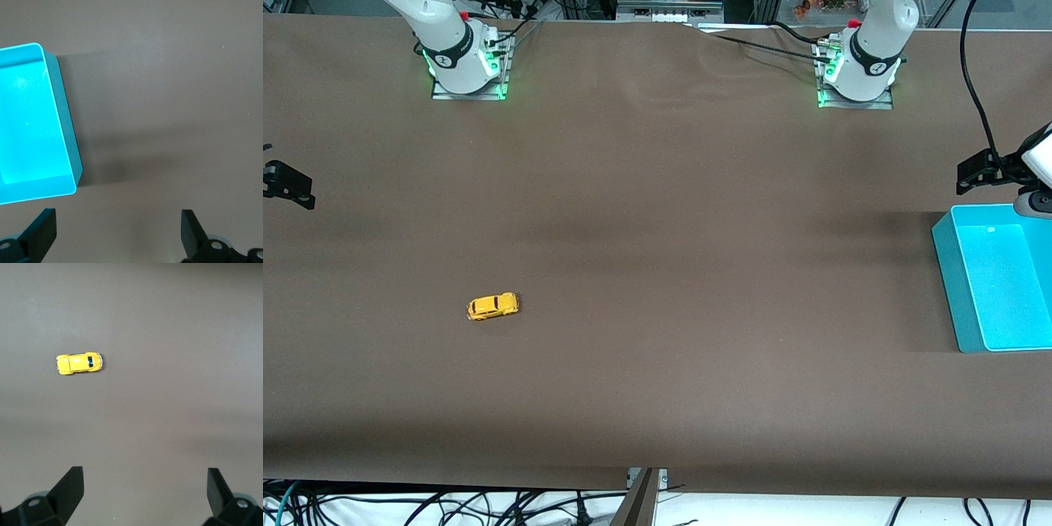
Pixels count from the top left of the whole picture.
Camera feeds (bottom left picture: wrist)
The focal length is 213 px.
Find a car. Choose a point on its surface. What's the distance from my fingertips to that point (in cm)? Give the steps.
Where the fingertips would meet: pixel (147, 472), depth ~ 16.4 cm
Car: pixel (79, 364), depth ~ 48.7 cm
Forward = object depth - fingertip depth = 48.7 - 16.4 = 32.3 cm
Right of the fingertips ~ -17.9 cm
Down from the fingertips ~ -13.2 cm
Distance = sqrt(forward**2 + right**2 + down**2) = sqrt(32.3**2 + (-17.9)**2 + (-13.2)**2) = 39.2 cm
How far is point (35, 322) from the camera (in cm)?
50.8
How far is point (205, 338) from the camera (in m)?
0.527
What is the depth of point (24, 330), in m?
0.509
